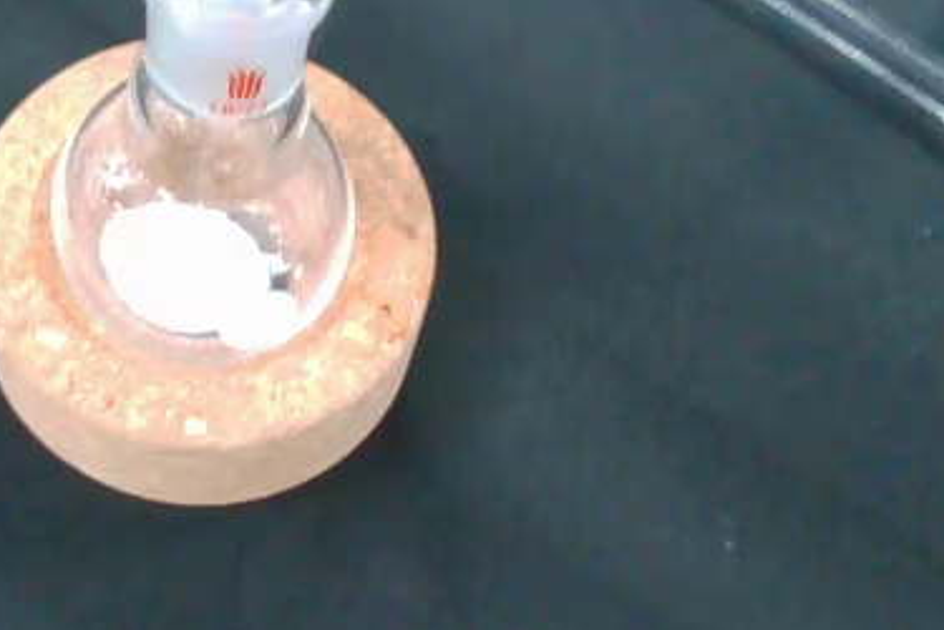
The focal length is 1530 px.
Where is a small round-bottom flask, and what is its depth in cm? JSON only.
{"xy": [200, 185], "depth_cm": 23.2}
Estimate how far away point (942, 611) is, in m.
0.280
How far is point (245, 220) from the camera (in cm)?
24.1
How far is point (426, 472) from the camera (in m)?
0.277
